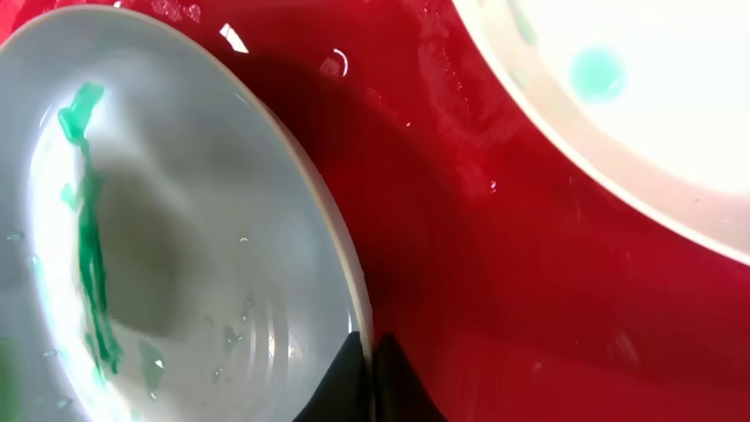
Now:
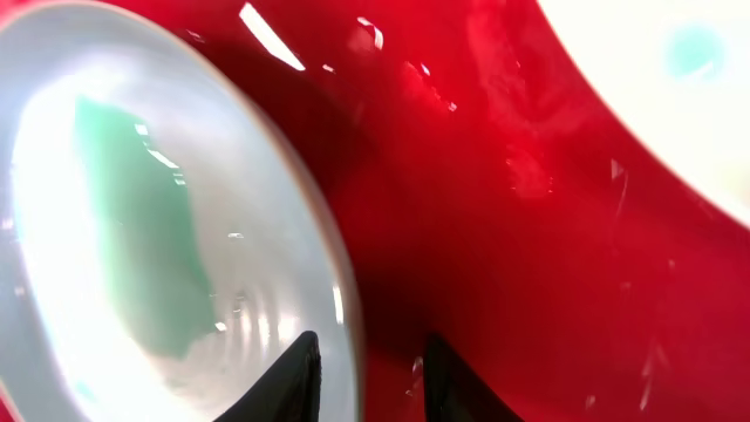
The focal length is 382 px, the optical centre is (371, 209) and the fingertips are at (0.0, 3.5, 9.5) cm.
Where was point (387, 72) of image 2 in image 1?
[353, 94]
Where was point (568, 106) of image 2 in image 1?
[502, 120]
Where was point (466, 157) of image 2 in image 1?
[422, 165]
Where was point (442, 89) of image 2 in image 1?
[399, 110]
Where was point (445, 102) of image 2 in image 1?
[403, 121]
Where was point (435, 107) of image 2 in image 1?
[395, 124]
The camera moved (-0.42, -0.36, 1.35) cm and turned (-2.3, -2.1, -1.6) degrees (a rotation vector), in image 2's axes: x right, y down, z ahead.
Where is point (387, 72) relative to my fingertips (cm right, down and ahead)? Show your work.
In image 1: (353, 94)
Lens distortion: small
Corrected for the turn = (353, 94) rotated by (2.3, 2.1, 1.6) degrees = (370, 77)
Parallax in x = 370 - 387 = -17 px
Pixels from centre = 370 - 371 = -1 px
Depth = (focal length * move right - pixels from centre * move ahead) / parallax = (382 * (-0.42) - (-1) * 1.35) / (-17) = (-160.44 - (-1.35)) / (-17) = -159.09 / (-17) = 9.4 cm
Right of the camera = (x - centre x) * depth / focal length = (387 - 371) * 9.4 / 382 = 0.4 cm
Down from the camera = (y - centre y) * depth / focal length = (72 - 209) * 9.4 / 382 = -3.4 cm
Offset = (right, down, depth) - fingertips = (0.4, -3.4, 9.4) - (0.0, 3.5, 9.5) = (0.4, -6.9, -0.1) cm
Between the fingers? no
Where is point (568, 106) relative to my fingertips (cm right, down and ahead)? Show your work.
In image 1: (502, 120)
Lens distortion: small
Corrected for the turn = (502, 120) rotated by (2.3, 2.1, 1.6) degrees = (522, 106)
Parallax in x = 522 - 568 = -46 px
Pixels from centre = 522 - 371 = 151 px
Depth = (focal length * move right - pixels from centre * move ahead) / parallax = (382 * (-0.42) - 151 * 1.35) / (-46) = (-160.44 - 203.85) / (-46) = -364.29 / (-46) = 7.9 cm
Right of the camera = (x - centre x) * depth / focal length = (568 - 371) * 7.9 / 382 = 4.1 cm
Down from the camera = (y - centre y) * depth / focal length = (106 - 209) * 7.9 / 382 = -2.1 cm
Offset = (right, down, depth) - fingertips = (4.1, -2.1, 7.9) - (0.0, 3.5, 9.5) = (4.1, -5.6, -1.6) cm
Between the fingers? no
